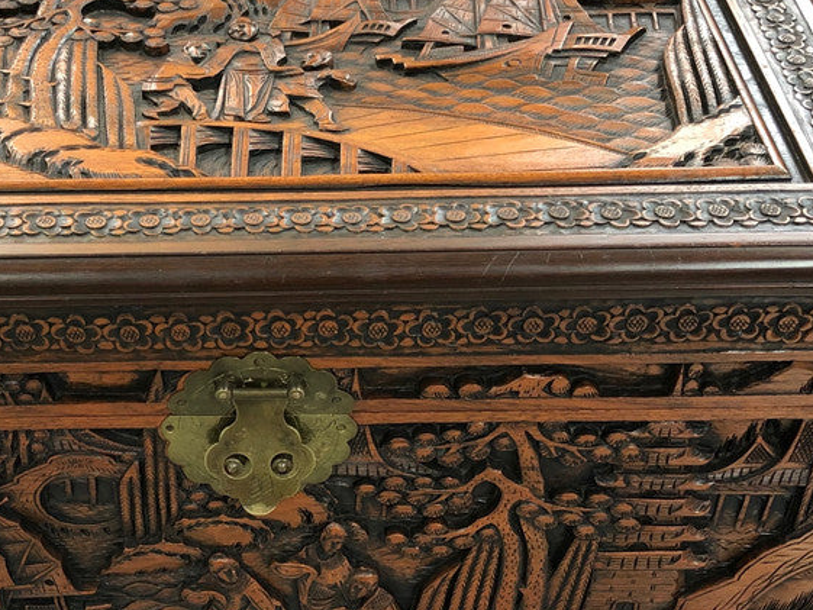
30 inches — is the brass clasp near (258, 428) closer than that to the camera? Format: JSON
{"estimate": false}

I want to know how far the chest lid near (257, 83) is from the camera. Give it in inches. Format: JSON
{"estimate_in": 51}

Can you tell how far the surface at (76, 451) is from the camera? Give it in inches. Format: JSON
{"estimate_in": 46}

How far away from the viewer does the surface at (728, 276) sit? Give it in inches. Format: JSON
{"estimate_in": 43}

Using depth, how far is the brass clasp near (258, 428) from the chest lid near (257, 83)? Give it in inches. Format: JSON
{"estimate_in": 11}

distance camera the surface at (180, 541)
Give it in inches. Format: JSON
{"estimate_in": 47}

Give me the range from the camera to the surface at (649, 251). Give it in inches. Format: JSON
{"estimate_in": 43}

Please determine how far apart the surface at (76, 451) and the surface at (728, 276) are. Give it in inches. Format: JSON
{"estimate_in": 15}

